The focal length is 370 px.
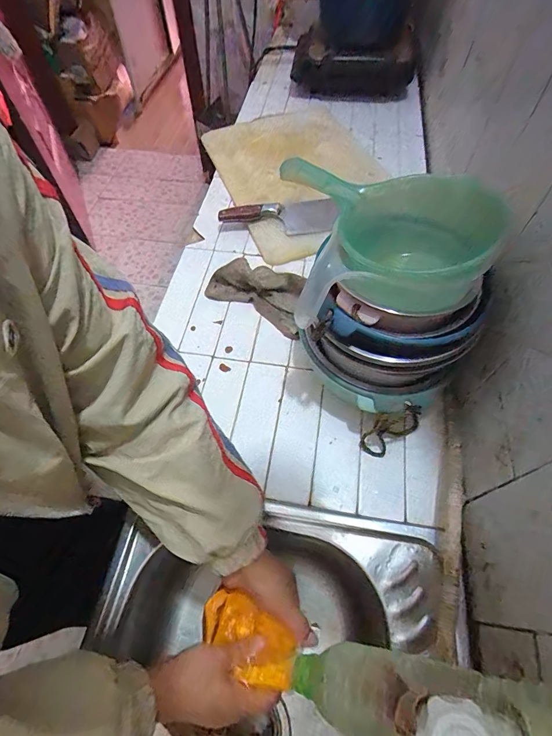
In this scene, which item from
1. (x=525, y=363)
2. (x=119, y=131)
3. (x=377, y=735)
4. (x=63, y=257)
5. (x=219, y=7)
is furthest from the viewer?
(x=119, y=131)

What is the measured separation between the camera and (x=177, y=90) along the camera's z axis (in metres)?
2.332

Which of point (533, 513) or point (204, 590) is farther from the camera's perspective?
point (204, 590)

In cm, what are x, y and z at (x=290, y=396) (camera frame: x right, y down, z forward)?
(2.2, 4.3, 56.6)

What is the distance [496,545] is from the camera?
395 millimetres

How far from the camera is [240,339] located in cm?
61.9

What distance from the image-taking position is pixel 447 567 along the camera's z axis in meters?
0.444

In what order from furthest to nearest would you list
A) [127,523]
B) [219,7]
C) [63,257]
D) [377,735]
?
[219,7] > [127,523] > [377,735] > [63,257]

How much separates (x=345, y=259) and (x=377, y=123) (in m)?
0.688

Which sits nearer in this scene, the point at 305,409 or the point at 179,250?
the point at 305,409

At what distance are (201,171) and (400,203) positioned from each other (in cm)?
180.4

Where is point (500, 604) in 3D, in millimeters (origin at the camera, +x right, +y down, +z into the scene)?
(218, 229, 362)

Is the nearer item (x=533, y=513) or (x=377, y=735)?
(x=377, y=735)

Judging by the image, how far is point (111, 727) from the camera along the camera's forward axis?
26.8 cm

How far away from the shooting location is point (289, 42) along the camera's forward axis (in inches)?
46.77

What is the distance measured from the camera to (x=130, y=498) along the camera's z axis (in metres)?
0.366

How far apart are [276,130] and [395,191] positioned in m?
0.523

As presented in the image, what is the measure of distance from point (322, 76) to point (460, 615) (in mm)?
1116

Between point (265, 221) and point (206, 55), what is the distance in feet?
3.764

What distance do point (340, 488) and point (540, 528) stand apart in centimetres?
22.1

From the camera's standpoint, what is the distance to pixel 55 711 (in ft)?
0.857

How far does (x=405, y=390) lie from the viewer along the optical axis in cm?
48.1

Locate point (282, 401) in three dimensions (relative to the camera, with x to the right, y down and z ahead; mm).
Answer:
(10, 51, 562)
